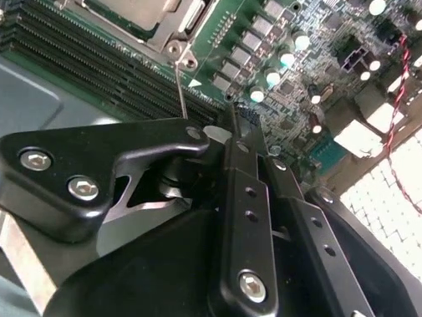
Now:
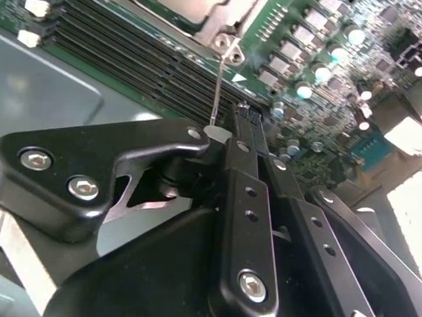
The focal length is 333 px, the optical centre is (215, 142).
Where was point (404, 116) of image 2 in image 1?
[351, 119]
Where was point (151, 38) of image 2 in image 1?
[107, 45]
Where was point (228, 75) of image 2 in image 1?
[184, 81]
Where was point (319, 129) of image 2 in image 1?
[276, 133]
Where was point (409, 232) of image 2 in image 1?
hidden
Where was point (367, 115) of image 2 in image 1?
[320, 119]
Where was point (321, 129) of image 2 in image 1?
[278, 133]
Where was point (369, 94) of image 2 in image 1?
[319, 98]
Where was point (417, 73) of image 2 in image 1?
[362, 77]
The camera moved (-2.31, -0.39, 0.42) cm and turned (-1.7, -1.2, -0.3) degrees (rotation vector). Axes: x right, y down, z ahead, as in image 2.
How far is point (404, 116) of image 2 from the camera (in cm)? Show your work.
Match in image 1: (351, 119)
Lens distortion: small
With the camera's turn undone = (351, 119) rotated by (1.7, 1.2, 0.3) degrees = (360, 110)
Disparity in x = 360 − 404 = -44 px
Pixels from centre = 360 − 215 = 145 px
Depth = (focal length × move right − pixels from centre × move ahead) ÷ disparity = (333 × (-2.31) − 145 × 0.42) ÷ (-44) = (-769.23 − 60.9) ÷ (-44) = -830.13 ÷ (-44) = 18.9 cm
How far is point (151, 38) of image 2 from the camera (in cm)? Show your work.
Match in image 1: (107, 45)
Lens distortion: small
With the camera's turn undone = (107, 45) rotated by (1.7, 1.2, 0.3) degrees = (114, 34)
Disparity in x = 114 − 151 = -37 px
Pixels from centre = 114 − 215 = -101 px
Depth = (focal length × move right − pixels from centre × move ahead) ÷ disparity = (333 × (-2.31) − (-101) × 0.42) ÷ (-37) = (-769.23 − (-42.42)) ÷ (-37) = -726.81 ÷ (-37) = 19.6 cm
